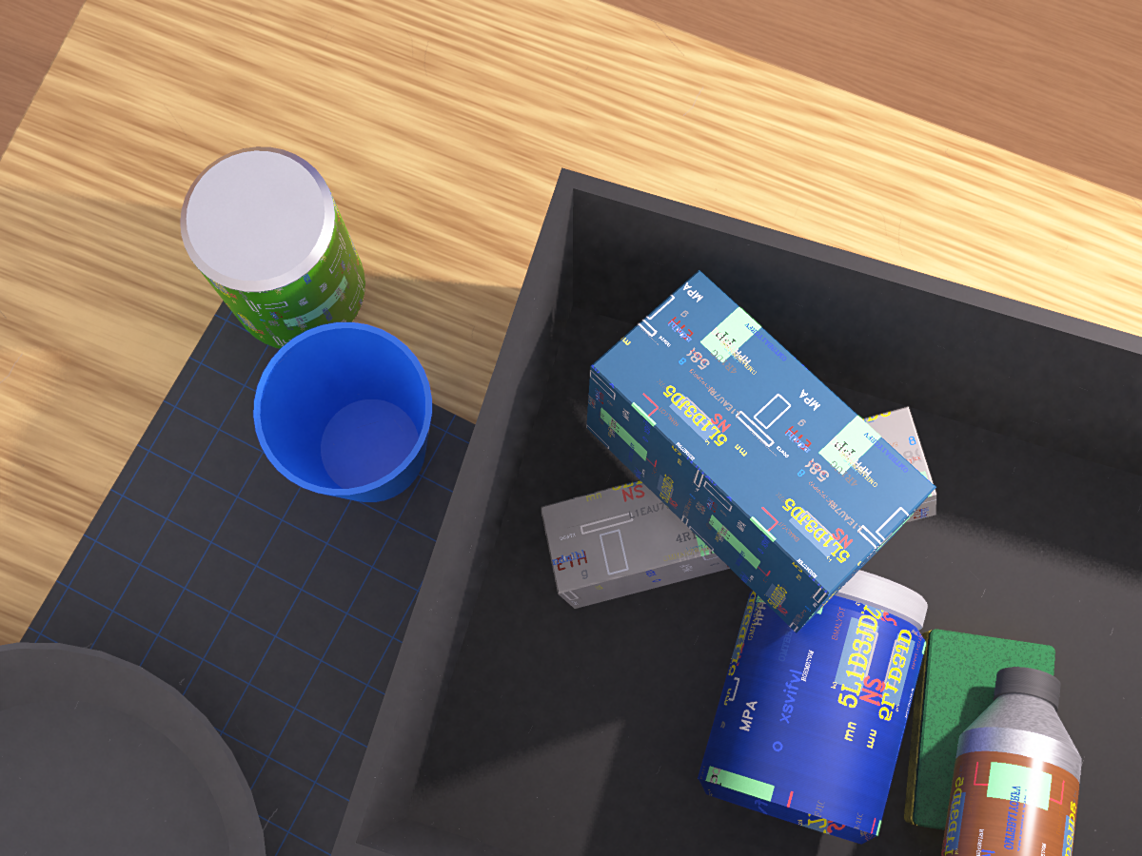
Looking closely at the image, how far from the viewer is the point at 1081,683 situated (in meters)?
0.711

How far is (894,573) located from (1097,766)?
0.459 feet

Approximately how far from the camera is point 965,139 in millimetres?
782

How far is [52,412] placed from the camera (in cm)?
74.6

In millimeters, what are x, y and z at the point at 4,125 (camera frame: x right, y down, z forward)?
(-644, -345, 1558)

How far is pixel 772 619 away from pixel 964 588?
0.136 m

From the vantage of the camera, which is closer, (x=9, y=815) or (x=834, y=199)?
(x=9, y=815)

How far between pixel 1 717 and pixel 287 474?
21.5cm

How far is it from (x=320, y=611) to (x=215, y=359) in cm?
15.1

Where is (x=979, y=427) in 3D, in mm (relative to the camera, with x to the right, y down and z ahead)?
(221, 0, 740)

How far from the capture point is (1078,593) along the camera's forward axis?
721 mm

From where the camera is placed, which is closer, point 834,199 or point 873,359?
point 873,359

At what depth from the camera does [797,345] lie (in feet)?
2.304

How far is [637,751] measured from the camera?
703 millimetres

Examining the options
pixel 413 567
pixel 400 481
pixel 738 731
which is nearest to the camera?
pixel 738 731

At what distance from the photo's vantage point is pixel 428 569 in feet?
1.825

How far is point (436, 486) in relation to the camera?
2.416 feet
